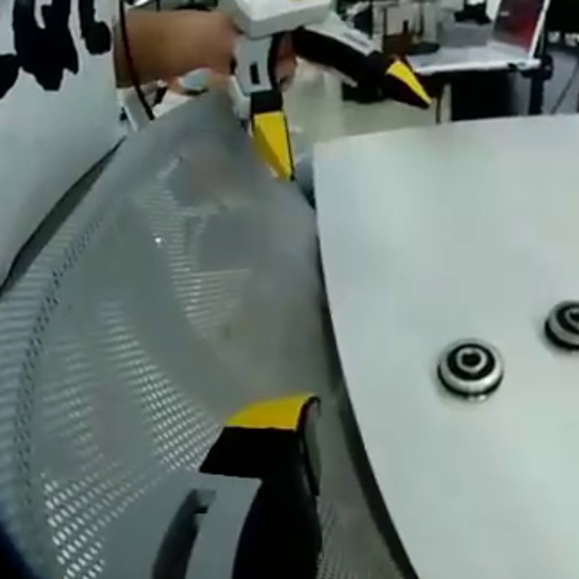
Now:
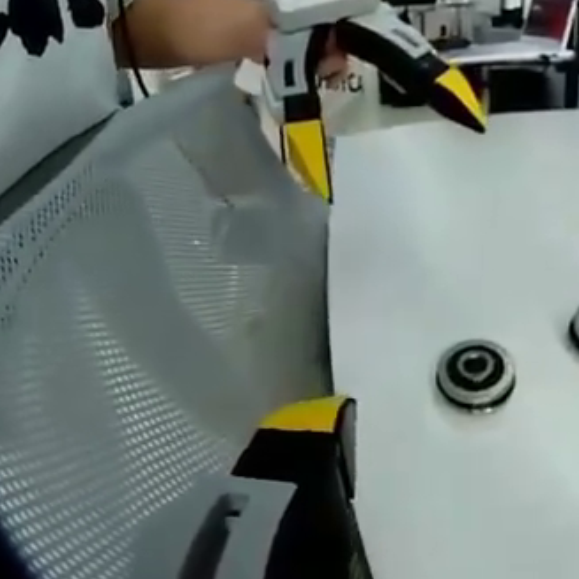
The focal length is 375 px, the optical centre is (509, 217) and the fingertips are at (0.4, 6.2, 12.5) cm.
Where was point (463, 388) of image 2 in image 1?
[461, 379]
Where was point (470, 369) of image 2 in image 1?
[466, 362]
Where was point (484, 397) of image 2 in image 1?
[478, 386]
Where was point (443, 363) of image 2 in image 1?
[444, 358]
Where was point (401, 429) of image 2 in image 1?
[406, 415]
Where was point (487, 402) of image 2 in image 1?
[481, 391]
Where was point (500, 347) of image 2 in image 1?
[490, 345]
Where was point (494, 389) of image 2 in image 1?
[487, 379]
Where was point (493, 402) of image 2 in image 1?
[485, 391]
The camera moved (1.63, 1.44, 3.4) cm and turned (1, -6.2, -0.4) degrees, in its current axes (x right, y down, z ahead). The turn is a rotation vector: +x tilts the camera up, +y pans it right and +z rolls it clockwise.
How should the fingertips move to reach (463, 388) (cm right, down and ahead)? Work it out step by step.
Same point in image 1: (461, 379)
Lens distortion: significant, but it mostly cancels in the depth
Without the rotation = (461, 379) rotated by (-1, 6.2, 0.4) degrees = (500, 385)
Shift in x = 500 - 463 = 37 px
Pixels from centre = 500 - 509 = -9 px
Depth = (focal length * move right - pixels from centre * move ahead) / shift = (375 * 1.63 - (-9) * 3.4) / 37 = (611.25 - (-30.6)) / 37 = 641.85 / 37 = 17.3 cm
Right of the camera: about -2.3 cm
Down from the camera: about 8.6 cm
From the fingertips = (right, down, depth) - fingertips = (-2.3, 8.6, 17.3) - (0.4, 6.2, 12.5) = (-2.7, 2.4, 4.8) cm
Between the fingers? no
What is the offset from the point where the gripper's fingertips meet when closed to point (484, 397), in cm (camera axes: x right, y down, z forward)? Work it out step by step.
Same point in image 1: (478, 386)
Lens distortion: significant, but it mostly cancels in the depth
Without the rotation = (478, 386) rotated by (-1, 6.2, 0.4) degrees = (517, 393)
Shift in x = 517 - 484 = 33 px
Pixels from centre = 517 - 509 = 8 px
Depth = (focal length * move right - pixels from centre * move ahead) / shift = (375 * 1.63 - 8 * 3.4) / 33 = (611.25 - 27.2) / 33 = 584.05 / 33 = 17.7 cm
Right of the camera: about -1.3 cm
Down from the camera: about 9.2 cm
From the fingertips = (right, down, depth) - fingertips = (-1.3, 9.2, 17.7) - (0.4, 6.2, 12.5) = (-1.7, 3.0, 5.2) cm
Between the fingers? no
